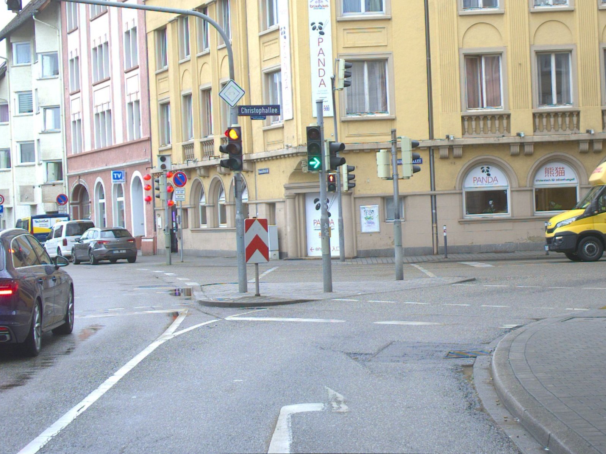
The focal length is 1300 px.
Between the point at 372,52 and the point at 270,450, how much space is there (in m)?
35.4

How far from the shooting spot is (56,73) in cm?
7310

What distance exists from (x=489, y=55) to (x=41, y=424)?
116ft

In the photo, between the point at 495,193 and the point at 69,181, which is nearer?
the point at 495,193

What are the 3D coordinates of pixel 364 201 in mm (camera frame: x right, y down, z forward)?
(2021, -859, 42969)

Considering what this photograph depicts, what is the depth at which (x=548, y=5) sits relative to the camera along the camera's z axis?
139ft

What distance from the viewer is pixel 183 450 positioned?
333 inches

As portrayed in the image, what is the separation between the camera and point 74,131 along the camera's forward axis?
238 ft

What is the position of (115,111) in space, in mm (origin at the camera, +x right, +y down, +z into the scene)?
(-9398, -5774, 65133)

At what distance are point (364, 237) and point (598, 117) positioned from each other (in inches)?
339

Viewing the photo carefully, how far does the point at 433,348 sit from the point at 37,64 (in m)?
67.4

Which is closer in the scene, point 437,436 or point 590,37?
point 437,436

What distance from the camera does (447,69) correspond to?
1675 inches

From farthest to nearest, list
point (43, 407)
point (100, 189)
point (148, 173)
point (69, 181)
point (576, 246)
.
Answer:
point (69, 181), point (100, 189), point (148, 173), point (576, 246), point (43, 407)

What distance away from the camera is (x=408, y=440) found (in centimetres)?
854

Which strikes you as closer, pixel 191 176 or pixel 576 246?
pixel 576 246

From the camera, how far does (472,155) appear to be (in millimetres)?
42796

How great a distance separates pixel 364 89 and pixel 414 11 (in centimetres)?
306

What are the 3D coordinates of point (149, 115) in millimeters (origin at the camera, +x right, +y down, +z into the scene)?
(-7104, -5122, 59947)

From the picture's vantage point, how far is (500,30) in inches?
1673

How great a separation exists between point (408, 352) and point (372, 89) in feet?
98.4

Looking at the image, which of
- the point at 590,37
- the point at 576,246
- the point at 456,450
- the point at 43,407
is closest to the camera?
the point at 456,450

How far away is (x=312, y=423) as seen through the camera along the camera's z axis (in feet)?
30.6
